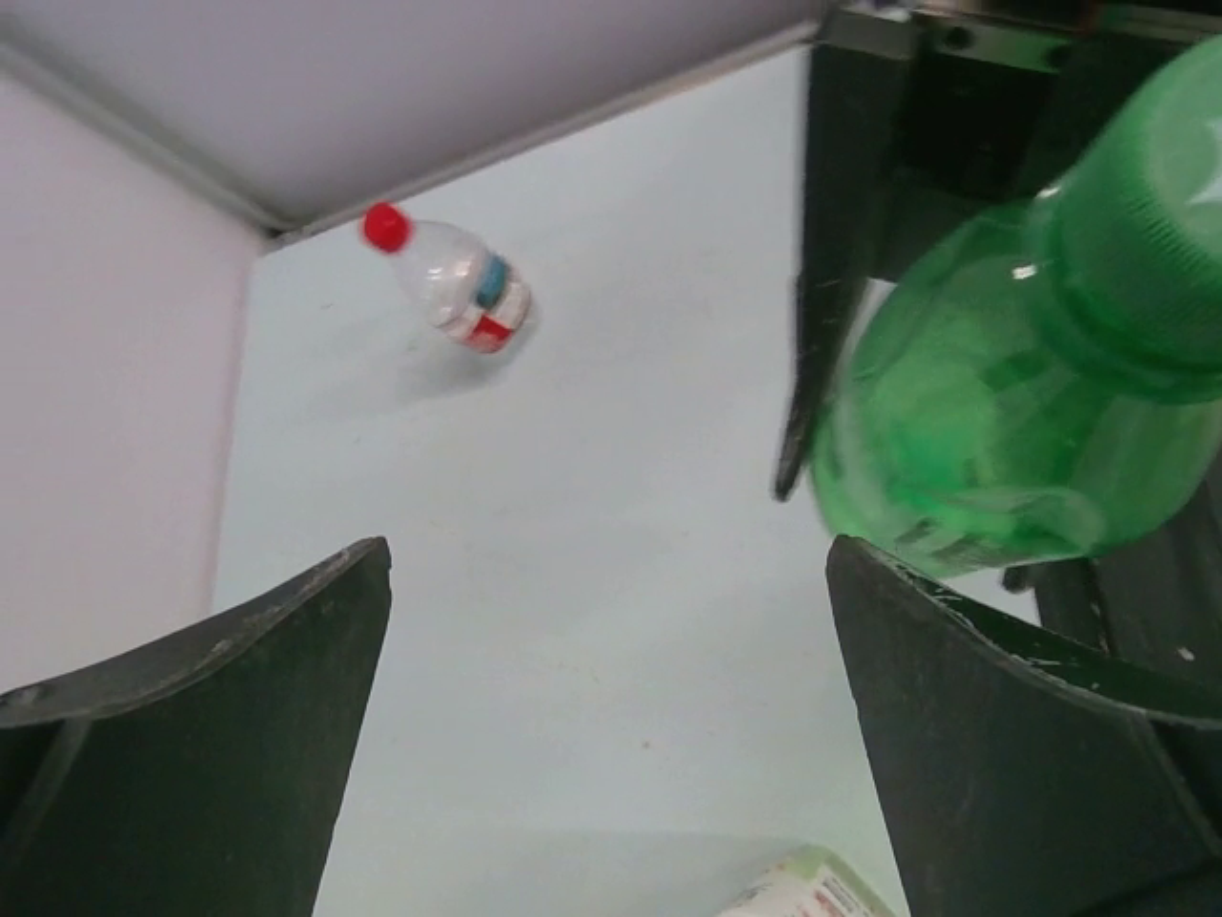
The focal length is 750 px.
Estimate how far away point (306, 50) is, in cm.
66.5
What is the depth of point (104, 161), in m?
0.71
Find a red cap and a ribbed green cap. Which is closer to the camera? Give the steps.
Red cap: at (388, 228), depth ~ 49.8 cm
Ribbed green cap: at (1138, 201), depth ~ 6.8 cm
Depths: 6.8 < 49.8
Closer: ribbed green cap
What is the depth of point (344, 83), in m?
0.70
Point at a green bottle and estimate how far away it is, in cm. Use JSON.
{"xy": [1024, 409], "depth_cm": 10.2}
